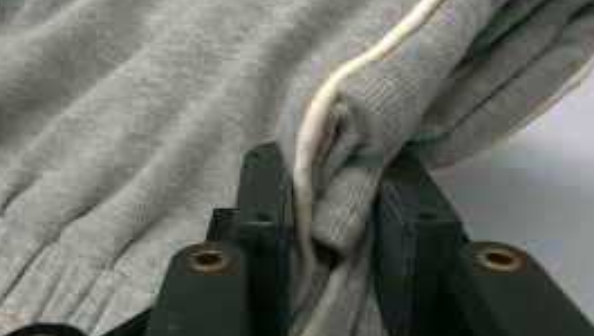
quick check: pixel x=364, y=209 or pixel x=525, y=137 closer to cam?
pixel x=364, y=209
the depth at pixel x=382, y=287? Roughly is fine.
8 cm
Distance of pixel x=568, y=290 from the lens? Roughly is fine.
15 cm
Based on this photo, what's the distance between pixel x=507, y=19 and pixel x=377, y=151? Roughly is fine.
4 cm
Where along the depth axis is pixel x=28, y=95, counting from the camera? Roughly is fine.
14 cm
How far is pixel x=28, y=95 located from pixel x=364, y=209? Roughly is fine.
11 cm
